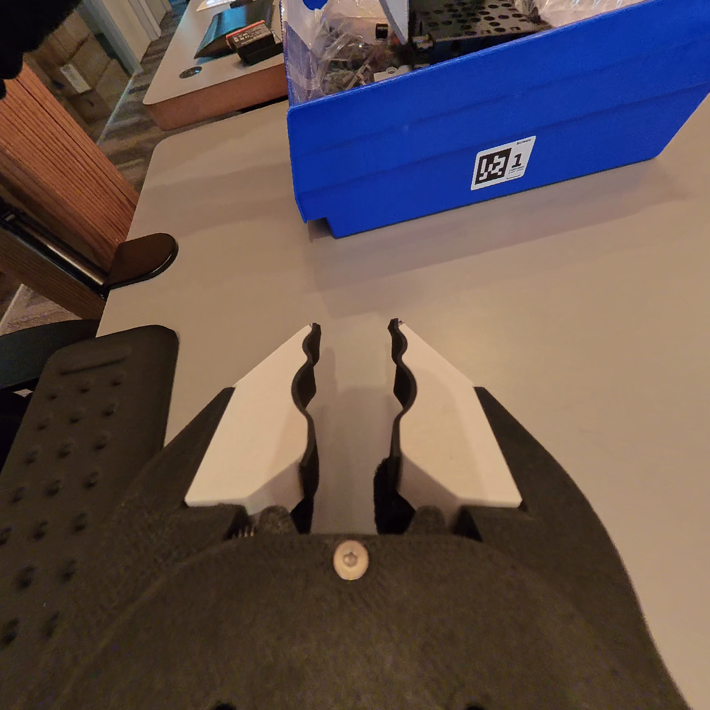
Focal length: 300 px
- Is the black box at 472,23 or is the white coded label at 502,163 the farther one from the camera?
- the white coded label
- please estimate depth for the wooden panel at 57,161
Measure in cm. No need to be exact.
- 40 centimeters
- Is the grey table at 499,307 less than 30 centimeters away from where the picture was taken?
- yes
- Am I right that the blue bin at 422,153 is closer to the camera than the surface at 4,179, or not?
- yes
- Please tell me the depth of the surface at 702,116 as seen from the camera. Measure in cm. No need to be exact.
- 25 centimeters
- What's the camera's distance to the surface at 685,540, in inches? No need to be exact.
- 5 inches
